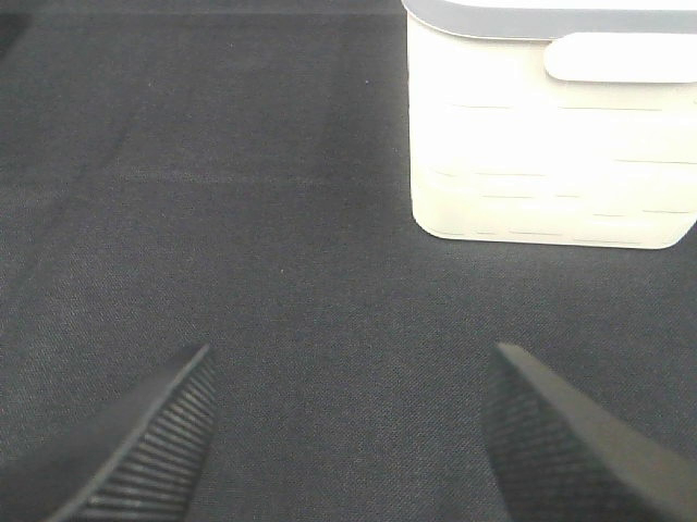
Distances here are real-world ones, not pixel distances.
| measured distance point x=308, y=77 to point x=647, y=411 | 45 centimetres |
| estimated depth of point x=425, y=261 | 44 centimetres |
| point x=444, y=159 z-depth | 38 centimetres |
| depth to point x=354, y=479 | 34 centimetres |
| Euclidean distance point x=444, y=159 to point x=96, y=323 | 29 centimetres |
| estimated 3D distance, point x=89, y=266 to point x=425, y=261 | 27 centimetres |
